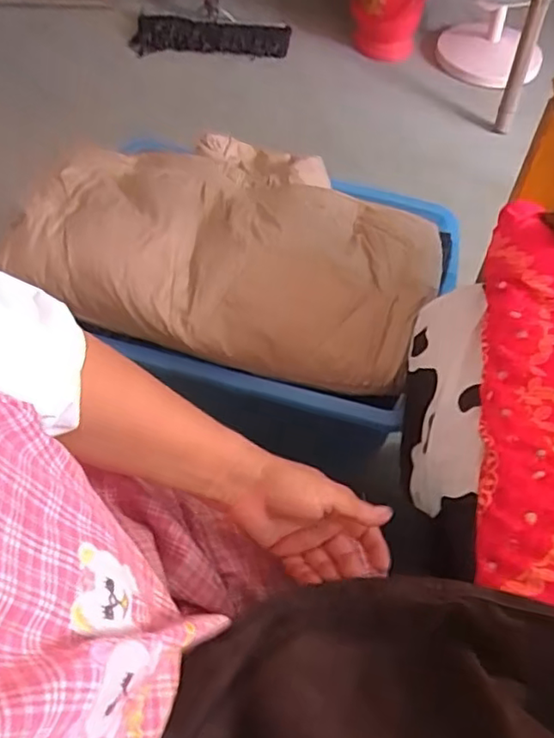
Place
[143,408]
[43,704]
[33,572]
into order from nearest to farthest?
[43,704]
[33,572]
[143,408]

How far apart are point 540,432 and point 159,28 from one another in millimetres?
1772

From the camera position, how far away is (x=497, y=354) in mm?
600

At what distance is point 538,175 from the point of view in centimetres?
63.4

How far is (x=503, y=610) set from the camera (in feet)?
1.294

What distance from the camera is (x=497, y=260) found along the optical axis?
2.103 ft

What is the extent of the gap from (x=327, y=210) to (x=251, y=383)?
25.1 centimetres

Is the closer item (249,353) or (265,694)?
(265,694)

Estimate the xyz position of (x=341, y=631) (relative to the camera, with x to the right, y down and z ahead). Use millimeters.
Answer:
(43, 176, 403)

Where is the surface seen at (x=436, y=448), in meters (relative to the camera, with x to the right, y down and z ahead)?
(0.171, 0.085, 0.648)

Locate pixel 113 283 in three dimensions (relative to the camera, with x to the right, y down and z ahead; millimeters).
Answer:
(-202, -105, 772)

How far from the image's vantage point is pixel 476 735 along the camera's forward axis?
36.4 cm

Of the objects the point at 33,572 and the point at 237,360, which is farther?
the point at 237,360

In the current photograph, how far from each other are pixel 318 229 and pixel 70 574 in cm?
59.6

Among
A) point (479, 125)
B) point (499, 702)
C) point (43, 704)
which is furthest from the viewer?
point (479, 125)

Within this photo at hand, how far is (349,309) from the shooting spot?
77.9 cm

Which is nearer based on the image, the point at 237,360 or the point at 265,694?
the point at 265,694

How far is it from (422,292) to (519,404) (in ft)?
0.967

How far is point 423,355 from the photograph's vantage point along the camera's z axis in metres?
0.723

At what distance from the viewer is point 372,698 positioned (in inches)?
15.05

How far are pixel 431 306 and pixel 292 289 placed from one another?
0.574 feet

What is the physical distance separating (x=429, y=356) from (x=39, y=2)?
1.756 metres

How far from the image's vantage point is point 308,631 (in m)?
0.404
